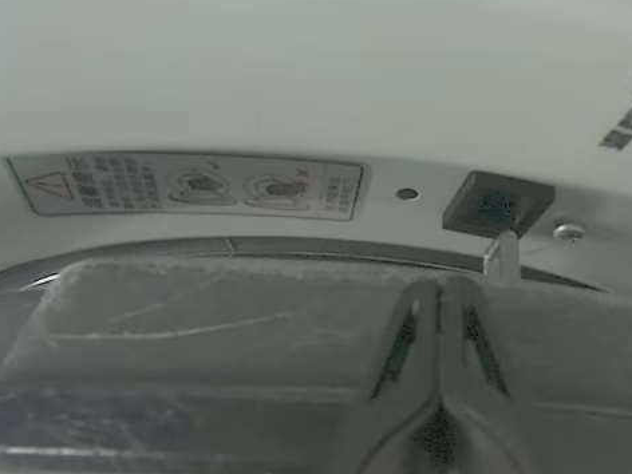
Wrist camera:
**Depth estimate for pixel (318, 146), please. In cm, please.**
12.2 centimetres

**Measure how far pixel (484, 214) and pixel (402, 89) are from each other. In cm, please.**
6.5 centimetres

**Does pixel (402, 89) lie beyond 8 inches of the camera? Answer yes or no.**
No

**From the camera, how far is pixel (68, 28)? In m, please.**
0.105 metres

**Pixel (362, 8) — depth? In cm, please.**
9.3 centimetres

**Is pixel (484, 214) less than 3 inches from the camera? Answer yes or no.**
No

